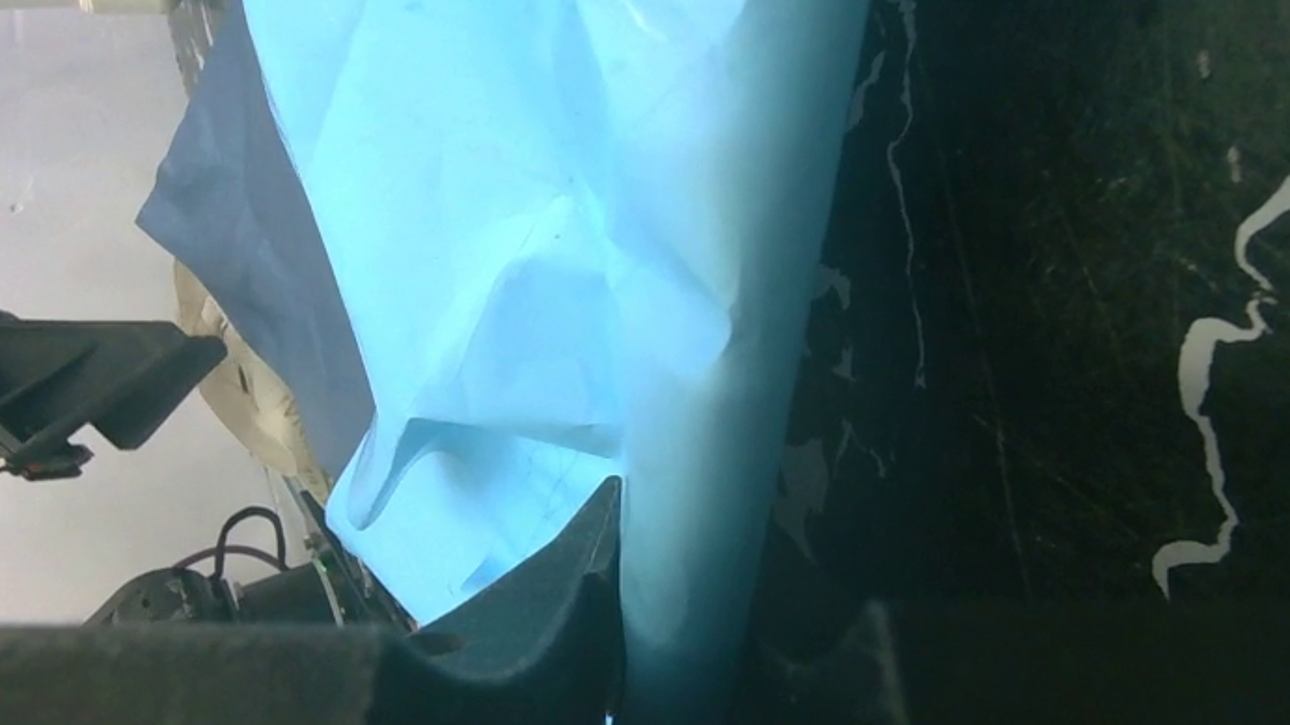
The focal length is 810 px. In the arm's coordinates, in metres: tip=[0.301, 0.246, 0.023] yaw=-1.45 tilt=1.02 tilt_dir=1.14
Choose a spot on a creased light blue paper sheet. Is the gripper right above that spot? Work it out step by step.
Creased light blue paper sheet: at (558, 94)
Going straight down, the gripper lands at: (694, 460)
Gap right in the picture ≈ -0.015 m
Gap up in the picture ≈ 0.066 m
Picture right, in the arm's axes = (cos(yaw), sin(yaw)) = (cos(-1.45), sin(-1.45)) = (0.121, -0.993)
Picture up, in the arm's axes = (-sin(yaw), cos(yaw)) = (0.993, 0.121)
Move = gap right × picture right + gap up × picture up = -0.015 × (0.121, -0.993) + 0.066 × (0.993, 0.121) = (0.064, 0.023) m
New position = tip + move = (0.301, 0.246) + (0.064, 0.023) = (0.365, 0.269) m
Distance to move = √(0.064² + 0.023²) = 0.068 m
Lined up (within 0.02 m)? 0.068 ≥ 0.02, so no
